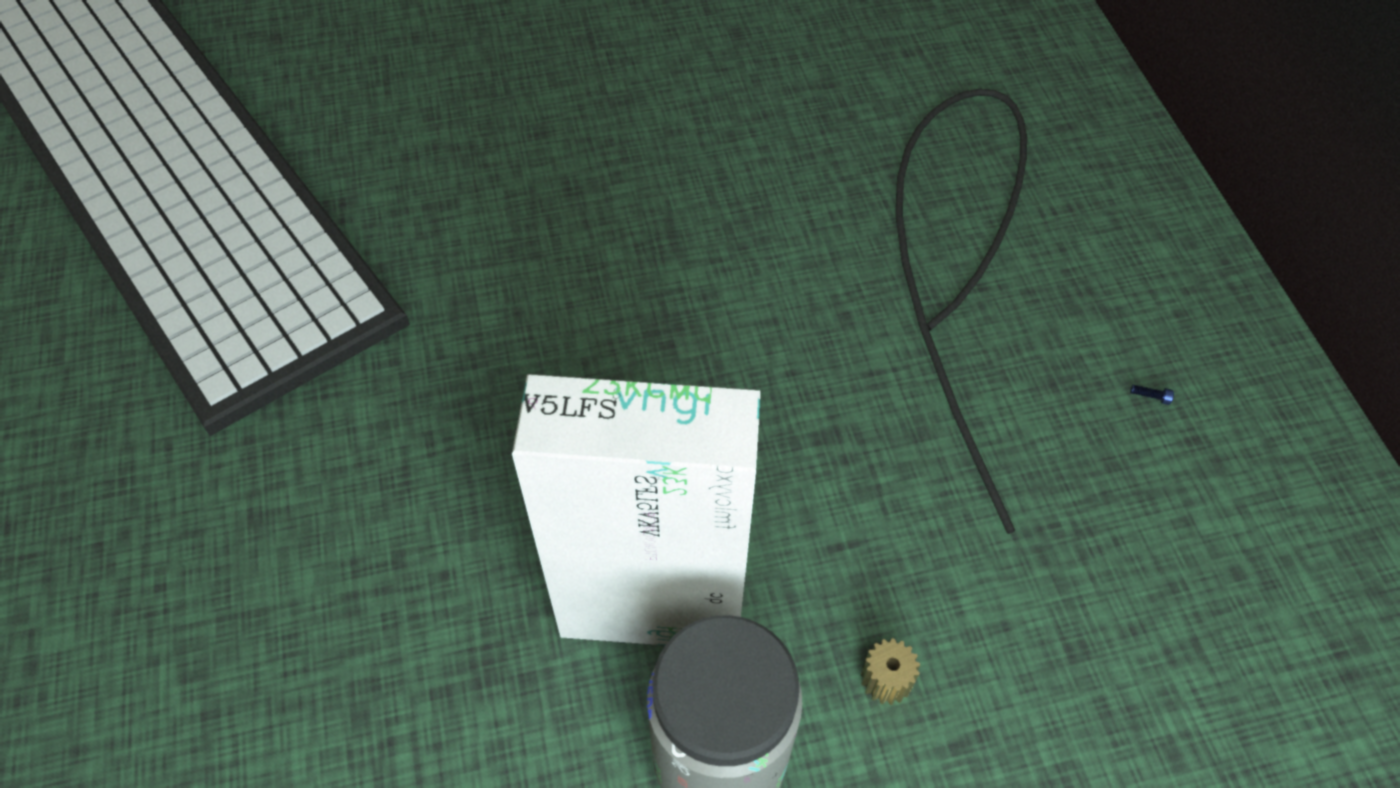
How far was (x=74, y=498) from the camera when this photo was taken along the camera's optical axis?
63.3cm

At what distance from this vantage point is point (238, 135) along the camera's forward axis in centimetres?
75.9

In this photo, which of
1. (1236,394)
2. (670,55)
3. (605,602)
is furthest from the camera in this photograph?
(670,55)

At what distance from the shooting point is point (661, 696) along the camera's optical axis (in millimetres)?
462

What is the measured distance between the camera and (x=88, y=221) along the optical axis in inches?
28.43

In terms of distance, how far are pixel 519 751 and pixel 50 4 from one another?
652mm

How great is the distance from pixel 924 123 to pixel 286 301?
17.12 inches

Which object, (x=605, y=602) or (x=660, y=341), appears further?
(x=660, y=341)

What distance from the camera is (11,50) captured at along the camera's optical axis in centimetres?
80.1

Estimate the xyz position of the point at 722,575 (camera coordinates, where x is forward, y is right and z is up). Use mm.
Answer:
(509, 10, -81)

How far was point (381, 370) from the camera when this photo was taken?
680 mm

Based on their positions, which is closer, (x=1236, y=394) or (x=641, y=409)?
(x=641, y=409)

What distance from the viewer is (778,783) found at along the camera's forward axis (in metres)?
0.525

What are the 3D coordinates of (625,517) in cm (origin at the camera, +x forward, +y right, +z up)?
(46.7, -3.0, -5.0)

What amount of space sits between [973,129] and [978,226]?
88 mm

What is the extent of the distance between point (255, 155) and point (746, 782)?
0.521 m

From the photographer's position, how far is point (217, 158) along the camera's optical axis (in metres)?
0.748
